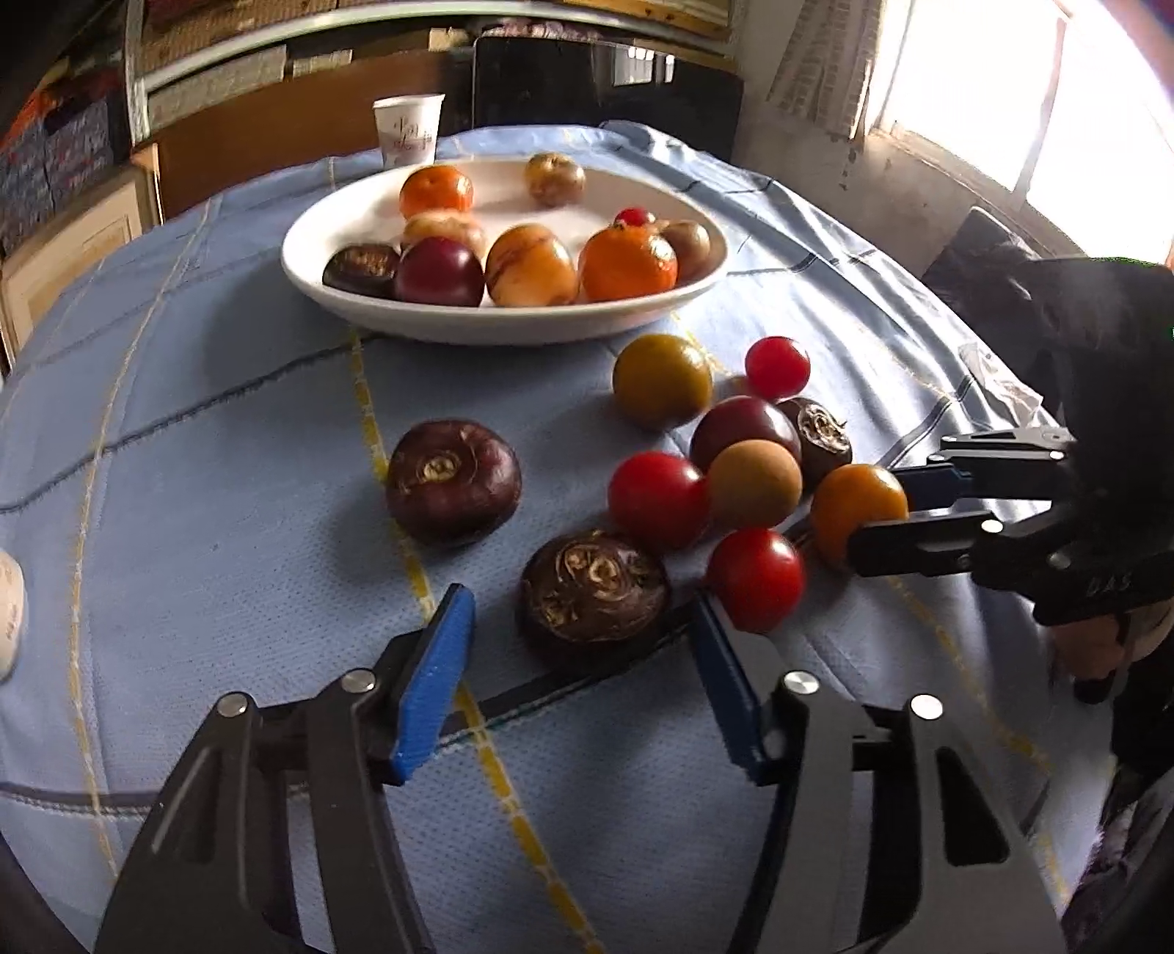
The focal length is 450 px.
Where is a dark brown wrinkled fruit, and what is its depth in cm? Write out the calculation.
Location: (454, 478)
Endpoints: (387, 482), (521, 482)
Size in pixels = 521 - 387 = 134 px
Actual size: about 4.1 cm
Depth = focal length * actual size / size in pixels = 450 * 4.1 / 134 = 13.8 cm
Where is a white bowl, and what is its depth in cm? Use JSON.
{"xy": [365, 210], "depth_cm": 23.9}
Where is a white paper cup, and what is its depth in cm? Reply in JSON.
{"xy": [405, 120], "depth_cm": 30.3}
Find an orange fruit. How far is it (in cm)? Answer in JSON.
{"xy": [858, 494], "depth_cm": 12.8}
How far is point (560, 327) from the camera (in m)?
0.16
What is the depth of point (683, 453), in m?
0.17
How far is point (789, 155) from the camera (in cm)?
114.3
